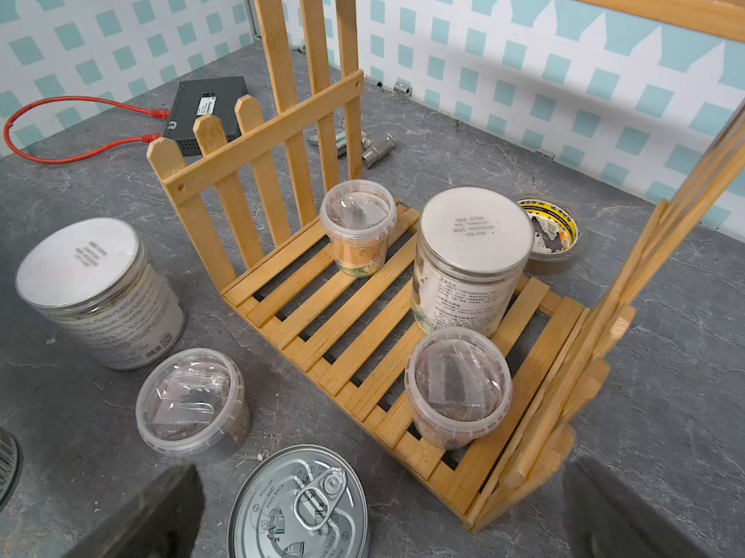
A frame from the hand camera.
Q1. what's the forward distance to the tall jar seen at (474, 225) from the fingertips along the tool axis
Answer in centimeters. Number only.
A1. 21.4

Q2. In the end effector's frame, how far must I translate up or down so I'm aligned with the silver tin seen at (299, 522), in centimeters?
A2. down by 12.0

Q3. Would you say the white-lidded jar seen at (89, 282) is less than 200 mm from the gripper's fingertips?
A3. nope

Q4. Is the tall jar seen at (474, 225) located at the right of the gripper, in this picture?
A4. yep

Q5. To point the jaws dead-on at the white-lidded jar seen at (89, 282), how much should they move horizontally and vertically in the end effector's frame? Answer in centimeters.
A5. left by 21.8 and down by 4.3

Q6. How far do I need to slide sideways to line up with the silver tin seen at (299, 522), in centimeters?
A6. left by 4.6

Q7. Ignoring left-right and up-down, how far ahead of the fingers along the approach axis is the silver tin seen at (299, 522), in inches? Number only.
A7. 2.7

